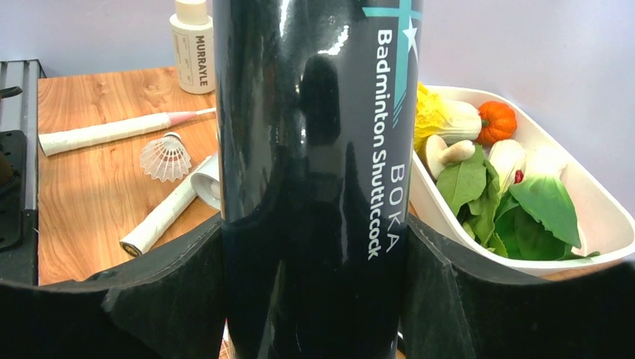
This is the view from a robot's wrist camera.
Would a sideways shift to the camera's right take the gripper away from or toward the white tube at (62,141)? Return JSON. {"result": "away from"}
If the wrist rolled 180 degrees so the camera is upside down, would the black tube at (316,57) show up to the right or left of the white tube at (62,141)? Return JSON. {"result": "left"}
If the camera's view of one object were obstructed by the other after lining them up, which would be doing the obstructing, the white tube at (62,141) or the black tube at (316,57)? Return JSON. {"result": "the black tube"}
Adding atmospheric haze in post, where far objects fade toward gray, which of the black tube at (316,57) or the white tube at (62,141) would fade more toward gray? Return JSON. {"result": "the white tube"}
